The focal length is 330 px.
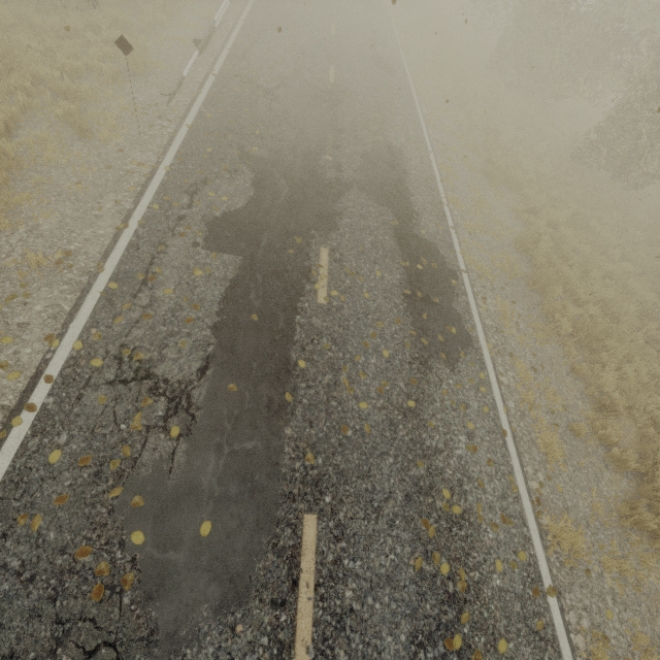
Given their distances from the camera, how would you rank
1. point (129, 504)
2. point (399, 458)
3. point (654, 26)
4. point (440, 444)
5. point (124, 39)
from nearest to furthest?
point (129, 504)
point (399, 458)
point (440, 444)
point (124, 39)
point (654, 26)

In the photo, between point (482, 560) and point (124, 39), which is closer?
point (482, 560)

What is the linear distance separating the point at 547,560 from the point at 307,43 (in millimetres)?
17427

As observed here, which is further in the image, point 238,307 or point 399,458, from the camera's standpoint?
point 238,307

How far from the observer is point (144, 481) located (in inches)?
158

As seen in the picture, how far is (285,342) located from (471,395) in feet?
11.9

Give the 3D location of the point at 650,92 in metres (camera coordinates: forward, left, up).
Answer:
(10.51, -10.20, 7.57)

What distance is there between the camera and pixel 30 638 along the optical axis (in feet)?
10.2

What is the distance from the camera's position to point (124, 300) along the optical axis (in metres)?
5.24

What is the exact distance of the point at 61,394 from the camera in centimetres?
431

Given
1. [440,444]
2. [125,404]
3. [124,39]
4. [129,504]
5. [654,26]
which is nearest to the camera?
[129,504]

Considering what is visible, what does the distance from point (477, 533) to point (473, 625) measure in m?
1.06

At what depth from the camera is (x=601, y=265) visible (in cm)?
1059

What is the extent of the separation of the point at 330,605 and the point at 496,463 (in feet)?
11.3

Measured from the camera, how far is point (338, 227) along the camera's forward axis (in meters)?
7.56

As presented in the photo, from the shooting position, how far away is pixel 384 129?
11.0 meters

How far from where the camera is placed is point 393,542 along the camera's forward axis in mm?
4395

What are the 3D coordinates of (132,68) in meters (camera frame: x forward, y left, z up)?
(9.15, 5.47, 7.25)

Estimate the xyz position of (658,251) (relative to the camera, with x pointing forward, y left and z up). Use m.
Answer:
(12.23, -12.18, 2.92)

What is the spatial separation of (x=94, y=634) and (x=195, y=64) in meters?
13.3

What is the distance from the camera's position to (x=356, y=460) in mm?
4832

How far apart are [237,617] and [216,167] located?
26.5 ft
